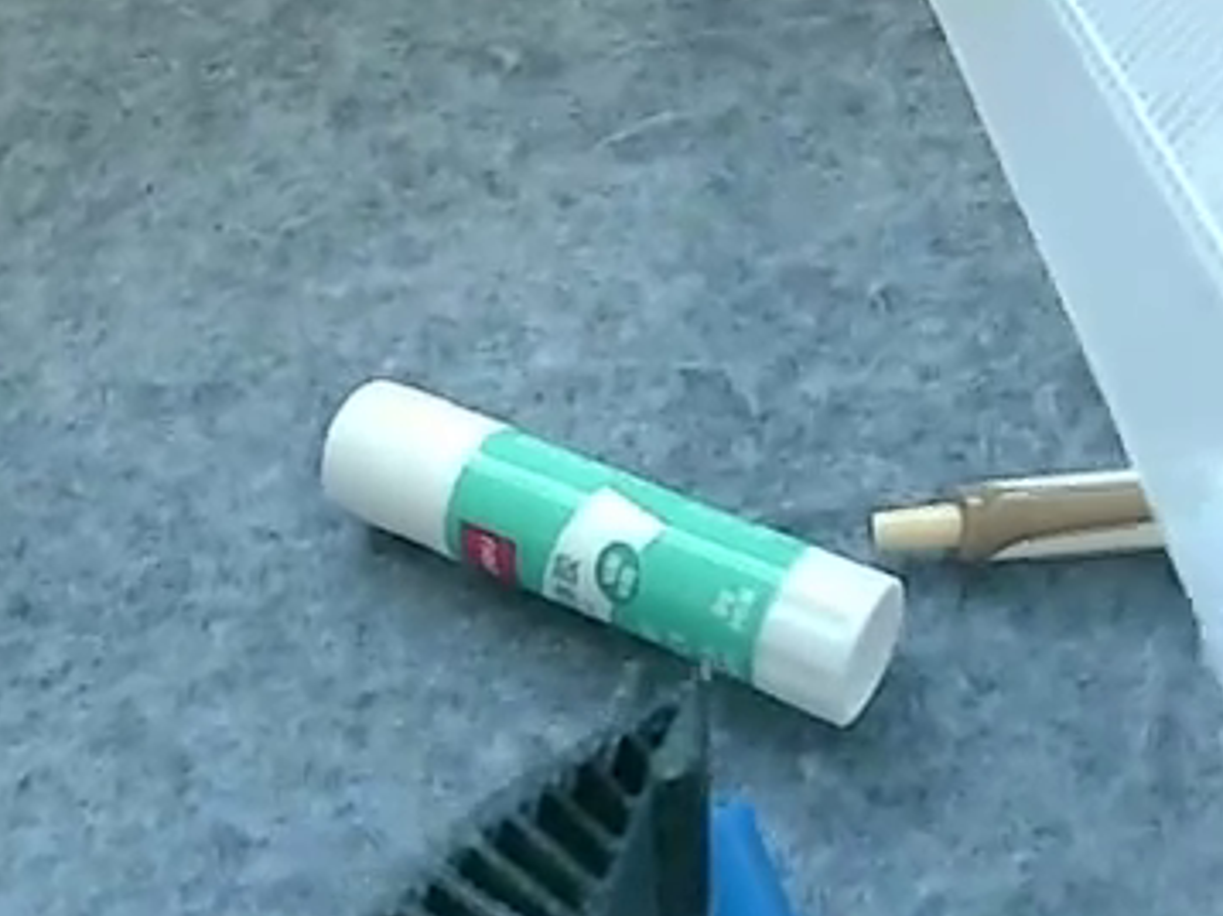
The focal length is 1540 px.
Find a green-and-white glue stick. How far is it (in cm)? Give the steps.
Pixel: (661, 565)
Edge pixels: (330, 436), (888, 660)
Apparent span = √((888 - 330)² + (660 - 436)²) = 601 px
Actual span ≈ 8.4 cm
Distance = focal length × actual span / apparent span = 1540 × 8.4 / 601 = 21.5 cm
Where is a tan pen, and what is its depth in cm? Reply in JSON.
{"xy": [1077, 514], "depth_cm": 20.5}
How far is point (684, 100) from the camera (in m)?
0.265
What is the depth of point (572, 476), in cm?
20.8
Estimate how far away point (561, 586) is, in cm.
20.6
